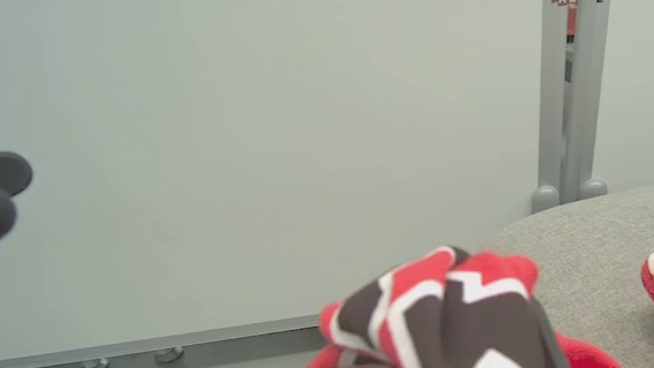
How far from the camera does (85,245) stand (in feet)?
2.553

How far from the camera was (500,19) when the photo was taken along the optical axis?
2.150ft

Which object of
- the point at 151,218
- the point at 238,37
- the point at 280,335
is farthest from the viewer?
the point at 280,335

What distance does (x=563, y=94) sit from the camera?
0.688 meters

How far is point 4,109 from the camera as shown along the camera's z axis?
712mm

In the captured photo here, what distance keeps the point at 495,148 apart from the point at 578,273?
372 mm

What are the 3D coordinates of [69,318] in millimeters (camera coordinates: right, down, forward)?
(-326, 179, 823)

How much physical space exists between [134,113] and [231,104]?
0.338 ft

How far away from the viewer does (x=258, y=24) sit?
2.192ft

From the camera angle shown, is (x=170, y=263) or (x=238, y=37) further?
(x=170, y=263)

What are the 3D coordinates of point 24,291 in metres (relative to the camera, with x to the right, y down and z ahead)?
(-0.368, 0.138, 0.806)

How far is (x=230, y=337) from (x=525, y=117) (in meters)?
0.506

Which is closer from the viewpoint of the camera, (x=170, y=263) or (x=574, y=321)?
(x=574, y=321)

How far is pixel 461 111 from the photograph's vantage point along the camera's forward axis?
69.8 centimetres

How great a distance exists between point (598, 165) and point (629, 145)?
1.92 inches

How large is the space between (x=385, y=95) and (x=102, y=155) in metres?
0.327

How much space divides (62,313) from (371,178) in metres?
0.437

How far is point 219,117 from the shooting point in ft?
2.330

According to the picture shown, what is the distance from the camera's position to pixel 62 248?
78.1cm

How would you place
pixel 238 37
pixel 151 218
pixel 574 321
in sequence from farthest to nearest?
pixel 151 218 → pixel 238 37 → pixel 574 321

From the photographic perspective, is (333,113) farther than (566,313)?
Yes

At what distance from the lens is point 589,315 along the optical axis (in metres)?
0.321

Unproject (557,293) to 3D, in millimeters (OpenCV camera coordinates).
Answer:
(152, 72, 354)
